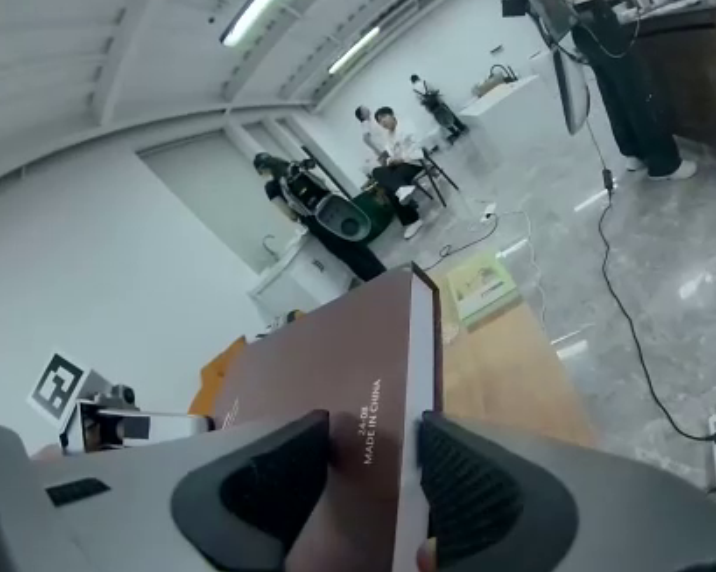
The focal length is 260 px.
Query: How far is the spot at (205,170) away from the spot at (349,69), in feet? Tell me briefly.
Result: Around 14.0 feet.
Query: Taking depth into account, what's the distance between the spot at (515,292) and the spot at (144,299), in feet? Tell me briefly.
Result: I'd say 7.0 feet.
Query: Where along the depth axis is the spot at (205,170), counting from the camera, in feet? Tell me briefly.
Result: Somewhere near 9.1 feet.
